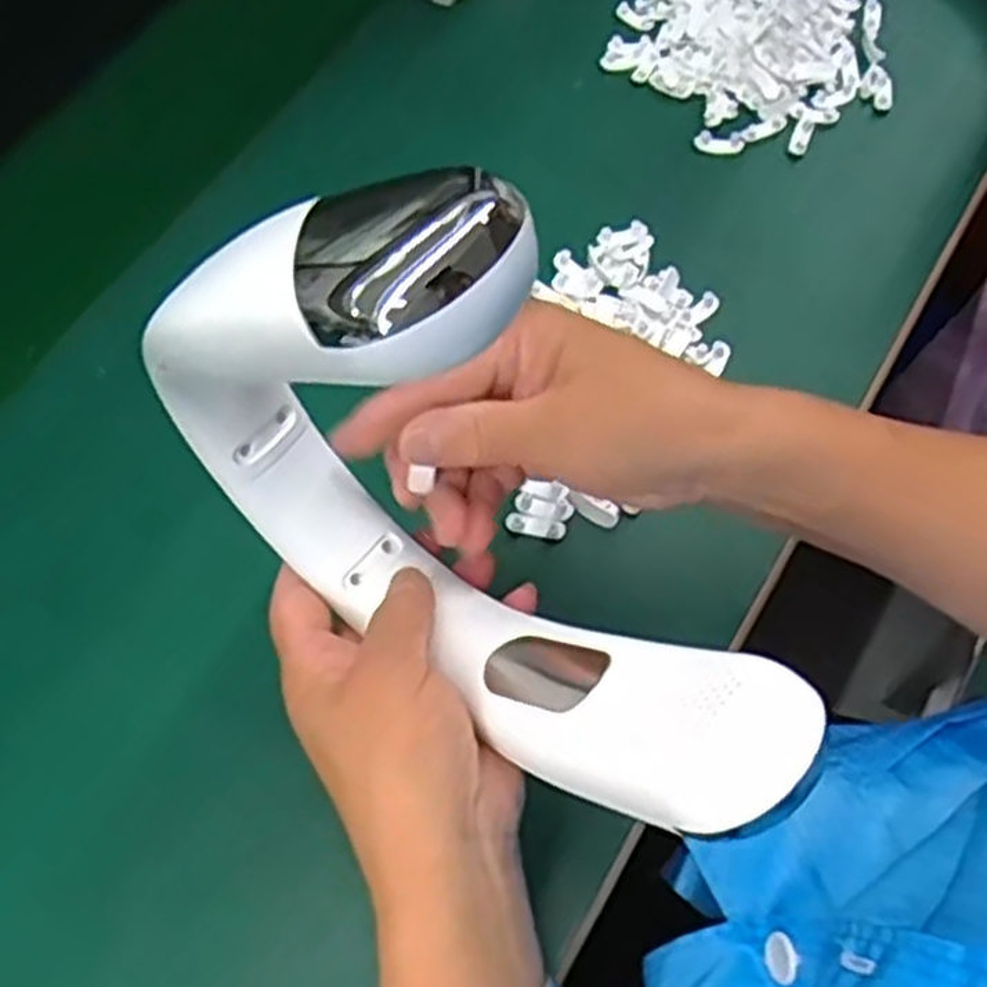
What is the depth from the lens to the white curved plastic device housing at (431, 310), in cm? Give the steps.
Opposite edges: (311, 197), (689, 834)
True size parallel to the image plane ≈ 20.7 cm
Apparent size = √((689 - 311)² + (834 - 197)²) = 741 px
Focal length ≈ 1020 px
Depth = focal length × true size / apparent size = 1020 × 20.7 / 741 = 28.5 cm
